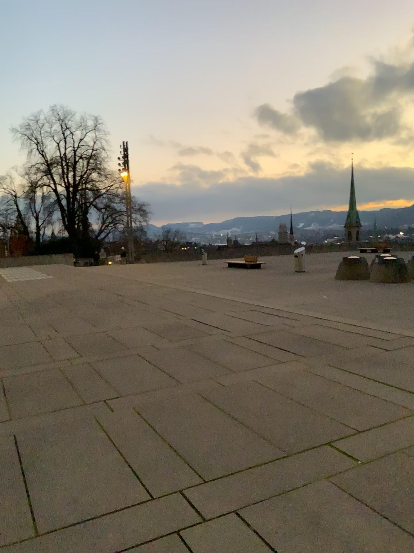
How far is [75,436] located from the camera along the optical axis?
13.5 feet

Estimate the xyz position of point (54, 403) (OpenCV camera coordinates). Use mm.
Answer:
(-1622, 1421, 4891)

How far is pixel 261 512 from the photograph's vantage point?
2875 millimetres

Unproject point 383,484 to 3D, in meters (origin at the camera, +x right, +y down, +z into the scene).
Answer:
(1.21, 1.45, 3.12)

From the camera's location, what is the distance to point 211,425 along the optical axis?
13.8 ft

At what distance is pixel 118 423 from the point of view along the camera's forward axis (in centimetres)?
436

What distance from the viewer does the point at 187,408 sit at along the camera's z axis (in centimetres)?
463

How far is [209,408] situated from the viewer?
181 inches

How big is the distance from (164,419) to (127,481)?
3.63 ft

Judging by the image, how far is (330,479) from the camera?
10.5 feet

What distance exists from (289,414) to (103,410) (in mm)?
1867

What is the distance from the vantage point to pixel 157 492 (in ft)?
10.3

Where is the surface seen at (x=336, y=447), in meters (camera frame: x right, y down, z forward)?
(1.04, 1.41, 3.67)

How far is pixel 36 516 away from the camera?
2.92 meters
